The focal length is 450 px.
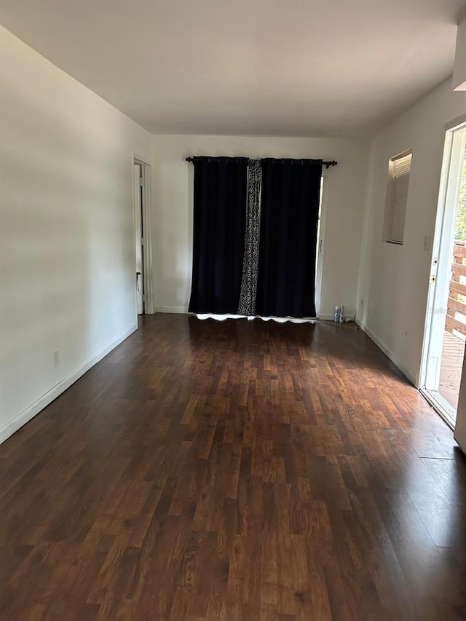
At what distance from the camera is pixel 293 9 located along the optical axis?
7.26 ft

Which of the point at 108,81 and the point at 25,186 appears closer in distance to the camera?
the point at 25,186

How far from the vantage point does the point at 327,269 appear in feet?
20.3

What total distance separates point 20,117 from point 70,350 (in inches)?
69.3

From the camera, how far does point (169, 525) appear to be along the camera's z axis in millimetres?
2021

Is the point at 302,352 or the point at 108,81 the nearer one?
the point at 108,81

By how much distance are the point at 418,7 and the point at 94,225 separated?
294cm

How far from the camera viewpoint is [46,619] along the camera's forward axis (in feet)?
5.07

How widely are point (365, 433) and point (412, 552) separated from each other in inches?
42.5

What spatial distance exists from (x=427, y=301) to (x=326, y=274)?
2703 millimetres

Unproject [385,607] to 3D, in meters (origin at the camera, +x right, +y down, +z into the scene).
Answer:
(0.55, 1.07, 1.62)

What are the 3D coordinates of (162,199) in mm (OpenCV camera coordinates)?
(-975, -1531, 6164)

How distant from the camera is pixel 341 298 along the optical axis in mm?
6262

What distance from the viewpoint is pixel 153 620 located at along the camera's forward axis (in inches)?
61.0

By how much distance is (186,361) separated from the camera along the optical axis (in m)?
4.32

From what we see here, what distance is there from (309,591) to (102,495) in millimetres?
1094

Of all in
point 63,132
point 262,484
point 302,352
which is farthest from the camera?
point 302,352

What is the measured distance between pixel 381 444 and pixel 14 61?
3.23 m

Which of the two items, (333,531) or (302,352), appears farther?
(302,352)

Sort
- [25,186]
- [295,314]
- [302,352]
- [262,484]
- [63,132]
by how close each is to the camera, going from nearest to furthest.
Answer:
[262,484] → [25,186] → [63,132] → [302,352] → [295,314]

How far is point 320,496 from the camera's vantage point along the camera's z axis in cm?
227

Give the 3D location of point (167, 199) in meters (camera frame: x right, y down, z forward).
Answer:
(-0.89, -1.52, 6.16)

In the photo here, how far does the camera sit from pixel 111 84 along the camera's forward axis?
3.60 metres
